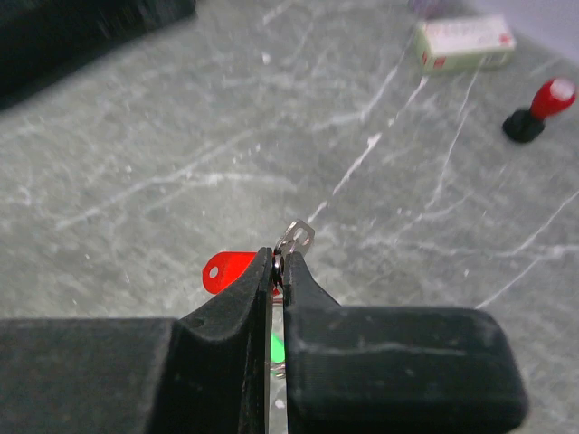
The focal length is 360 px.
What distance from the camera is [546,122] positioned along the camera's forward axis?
0.446 meters

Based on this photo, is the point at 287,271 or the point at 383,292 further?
the point at 383,292

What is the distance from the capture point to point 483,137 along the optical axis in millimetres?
431

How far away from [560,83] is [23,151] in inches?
23.04

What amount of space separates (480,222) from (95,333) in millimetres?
419

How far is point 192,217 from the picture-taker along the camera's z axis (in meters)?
0.372

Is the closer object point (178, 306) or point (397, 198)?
point (178, 306)

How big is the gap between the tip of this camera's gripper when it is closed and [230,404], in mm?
96

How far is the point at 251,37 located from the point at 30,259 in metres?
0.367

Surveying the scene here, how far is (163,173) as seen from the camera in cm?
38.9

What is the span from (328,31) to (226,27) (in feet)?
0.454

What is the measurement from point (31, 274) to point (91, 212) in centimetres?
8.0

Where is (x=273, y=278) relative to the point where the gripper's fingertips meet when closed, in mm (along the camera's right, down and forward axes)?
(-4, 2, -42)

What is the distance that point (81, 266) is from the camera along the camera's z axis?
0.347 m

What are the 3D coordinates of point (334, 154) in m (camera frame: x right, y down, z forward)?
(0.044, -0.070, 0.411)

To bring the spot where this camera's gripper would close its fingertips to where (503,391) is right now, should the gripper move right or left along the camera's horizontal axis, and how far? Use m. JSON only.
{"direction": "right", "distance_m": 0.021}

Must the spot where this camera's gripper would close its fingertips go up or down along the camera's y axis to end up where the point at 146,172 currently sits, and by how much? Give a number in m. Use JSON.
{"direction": "up", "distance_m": 0.063}

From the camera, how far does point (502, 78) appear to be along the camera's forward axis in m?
0.469

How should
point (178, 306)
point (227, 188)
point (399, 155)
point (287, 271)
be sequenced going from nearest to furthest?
point (287, 271)
point (178, 306)
point (227, 188)
point (399, 155)

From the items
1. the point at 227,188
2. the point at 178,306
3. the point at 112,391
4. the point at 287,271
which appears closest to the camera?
the point at 112,391

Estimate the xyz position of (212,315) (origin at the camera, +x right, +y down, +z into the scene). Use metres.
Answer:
(-0.019, 0.023, 0.080)

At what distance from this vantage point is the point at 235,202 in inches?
15.00

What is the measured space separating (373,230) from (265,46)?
0.281 meters

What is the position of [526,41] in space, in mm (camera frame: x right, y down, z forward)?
(327, -247, 501)

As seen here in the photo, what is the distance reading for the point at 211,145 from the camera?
0.406 meters

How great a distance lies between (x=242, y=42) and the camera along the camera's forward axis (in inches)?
18.40
